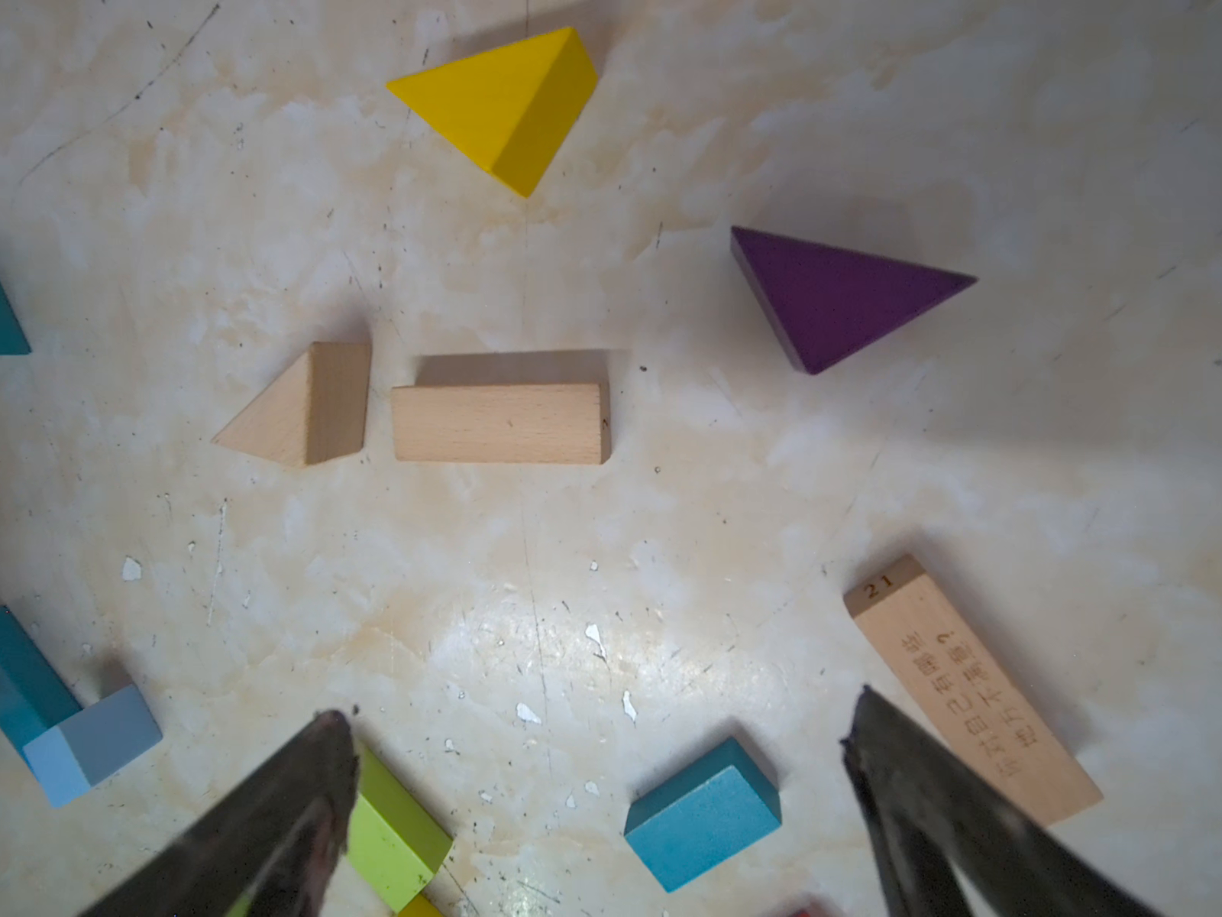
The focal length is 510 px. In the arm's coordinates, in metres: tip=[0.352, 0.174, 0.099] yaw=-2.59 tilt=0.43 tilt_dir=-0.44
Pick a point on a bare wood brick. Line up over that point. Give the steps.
Bare wood brick: at (498, 426)
Where the gripper would land: (668, 577)
Error right in the image ~ -0.055 m
Error up in the image ~ 0.048 m
Image right, in the arm's axes = (cos(yaw), sin(yaw)) = (cos(-2.59), sin(-2.59)) = (-0.852, -0.524)
Image up, in the arm's axes = (-sin(yaw), cos(yaw)) = (0.524, -0.852)
Move = error right * image right + error up * image up = -0.055 * (-0.852, -0.524) + 0.048 * (0.524, -0.852) = (0.072, -0.012) m
Goal = tip + move = (0.352, 0.174) + (0.072, -0.012) = (0.424, 0.162) m
Distance to move = sqrt(0.072**2 + (-0.012)**2) = 0.073 m
Lined up already (within 0.02 m)? 0.073 >= 0.02, so no
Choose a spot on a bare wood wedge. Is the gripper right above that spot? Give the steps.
Bare wood wedge: at (309, 408)
Where the gripper would land: (668, 577)
Error right in the image ~ -0.116 m
Error up in the image ~ 0.054 m
Image right, in the arm's axes = (cos(yaw), sin(yaw)) = (cos(-2.59), sin(-2.59)) = (-0.852, -0.524)
Image up, in the arm's axes = (-sin(yaw), cos(yaw)) = (0.524, -0.852)
Move = error right * image right + error up * image up = -0.116 * (-0.852, -0.524) + 0.054 * (0.524, -0.852) = (0.127, 0.015) m
Goal = tip + move = (0.352, 0.174) + (0.127, 0.015) = (0.479, 0.189) m
Distance to move = sqrt(0.127**2 + 0.015**2) = 0.128 m
Lined up (within 0.02 m)? 0.128 >= 0.02, so no
